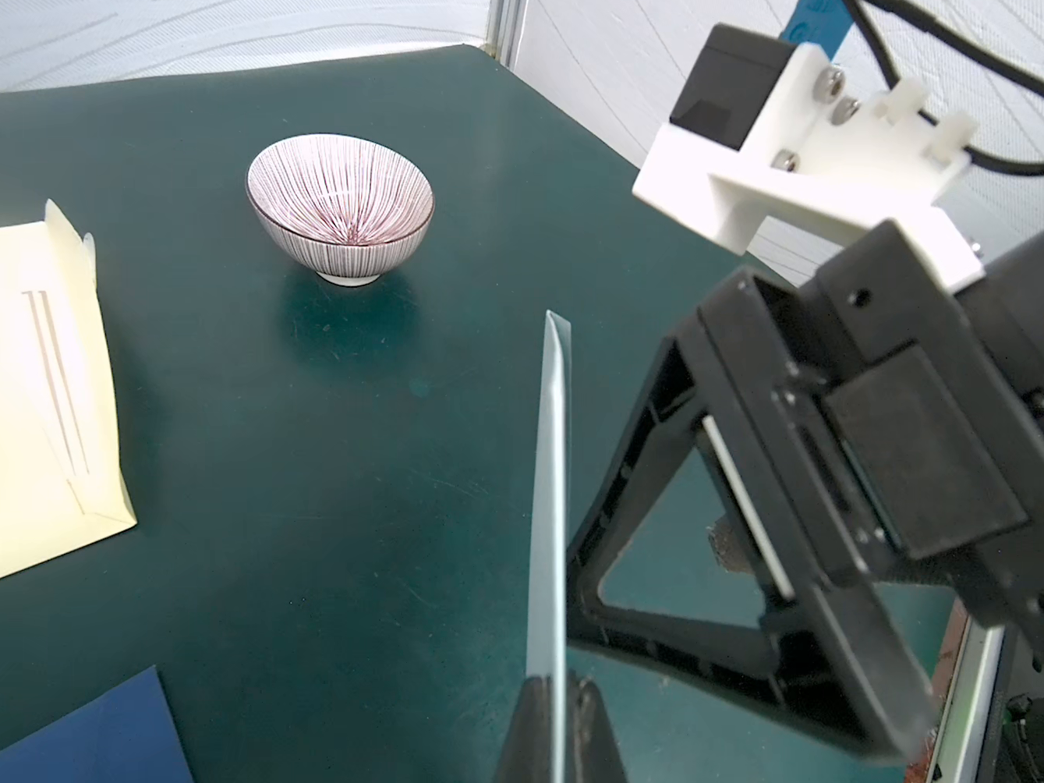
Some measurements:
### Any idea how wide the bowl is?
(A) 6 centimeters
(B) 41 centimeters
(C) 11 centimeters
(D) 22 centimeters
C

